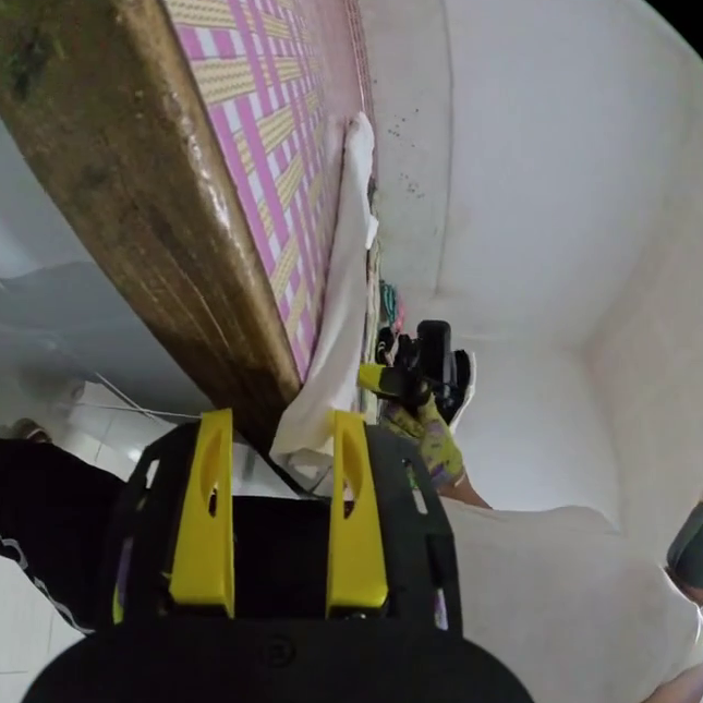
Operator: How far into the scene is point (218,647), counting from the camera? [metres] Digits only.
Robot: 0.033
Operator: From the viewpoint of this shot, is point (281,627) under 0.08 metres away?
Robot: Yes
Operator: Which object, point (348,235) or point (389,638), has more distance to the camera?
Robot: point (348,235)
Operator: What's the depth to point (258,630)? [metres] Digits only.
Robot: 0.038
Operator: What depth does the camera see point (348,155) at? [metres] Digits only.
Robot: 0.410
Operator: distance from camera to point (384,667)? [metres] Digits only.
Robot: 0.035
